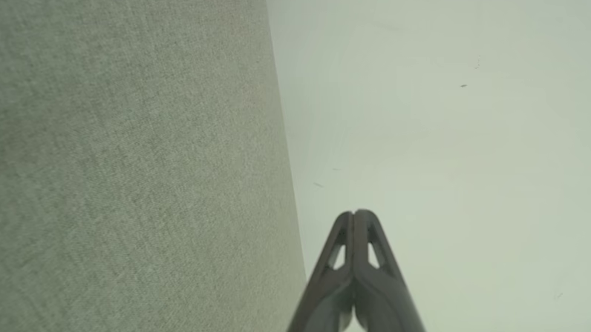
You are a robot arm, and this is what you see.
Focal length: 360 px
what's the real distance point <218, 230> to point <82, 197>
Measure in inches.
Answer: 5
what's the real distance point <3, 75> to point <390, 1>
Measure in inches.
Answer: 18
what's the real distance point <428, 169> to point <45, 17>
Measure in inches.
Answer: 19
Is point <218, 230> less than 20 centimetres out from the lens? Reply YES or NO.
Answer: NO
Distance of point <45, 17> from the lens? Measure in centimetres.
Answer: 17
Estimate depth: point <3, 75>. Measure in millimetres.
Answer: 147
